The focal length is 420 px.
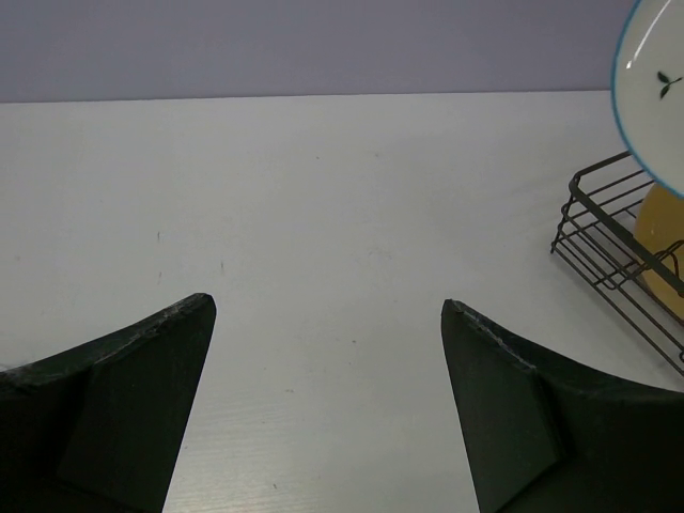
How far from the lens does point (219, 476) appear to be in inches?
12.97

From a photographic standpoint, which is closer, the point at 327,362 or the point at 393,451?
the point at 393,451

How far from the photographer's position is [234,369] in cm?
38.2

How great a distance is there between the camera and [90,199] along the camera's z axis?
1.618 feet

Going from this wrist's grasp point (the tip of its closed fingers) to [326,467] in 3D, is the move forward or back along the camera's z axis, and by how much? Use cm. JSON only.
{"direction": "forward", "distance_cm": 18.9}

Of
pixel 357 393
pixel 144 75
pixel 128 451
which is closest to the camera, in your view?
pixel 128 451

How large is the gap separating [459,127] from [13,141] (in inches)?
24.07

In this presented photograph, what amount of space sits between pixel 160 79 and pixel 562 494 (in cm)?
68.0

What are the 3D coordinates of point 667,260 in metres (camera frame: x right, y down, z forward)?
(0.339, 0.000, 0.433)

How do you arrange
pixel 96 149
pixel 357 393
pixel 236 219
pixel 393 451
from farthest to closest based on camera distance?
pixel 96 149 → pixel 236 219 → pixel 357 393 → pixel 393 451

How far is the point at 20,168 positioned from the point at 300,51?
395 millimetres

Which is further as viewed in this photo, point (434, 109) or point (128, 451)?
point (434, 109)

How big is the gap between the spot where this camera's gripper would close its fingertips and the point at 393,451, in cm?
24.7

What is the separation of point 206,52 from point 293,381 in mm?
469

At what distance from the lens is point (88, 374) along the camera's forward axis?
7.9cm

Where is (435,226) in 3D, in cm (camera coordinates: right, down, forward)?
(11.2, -4.1, 50.2)

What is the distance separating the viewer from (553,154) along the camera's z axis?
601 millimetres

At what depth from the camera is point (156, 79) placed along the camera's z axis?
23.66 inches

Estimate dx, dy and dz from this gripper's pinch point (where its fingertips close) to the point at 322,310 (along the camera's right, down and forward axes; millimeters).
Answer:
(-14, 34, 275)

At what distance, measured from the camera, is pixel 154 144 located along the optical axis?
21.94 inches

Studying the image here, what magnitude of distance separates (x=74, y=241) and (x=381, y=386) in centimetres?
36.3

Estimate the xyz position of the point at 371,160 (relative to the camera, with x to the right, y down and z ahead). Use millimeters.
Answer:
(39, -134, 564)

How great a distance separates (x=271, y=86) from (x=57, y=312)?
42.5cm

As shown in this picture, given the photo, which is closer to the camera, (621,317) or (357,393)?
(357,393)

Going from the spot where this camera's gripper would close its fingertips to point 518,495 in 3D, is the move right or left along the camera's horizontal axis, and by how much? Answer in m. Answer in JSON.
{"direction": "right", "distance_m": 0.042}

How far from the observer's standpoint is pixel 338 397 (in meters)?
0.373

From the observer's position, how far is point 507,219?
0.517 metres
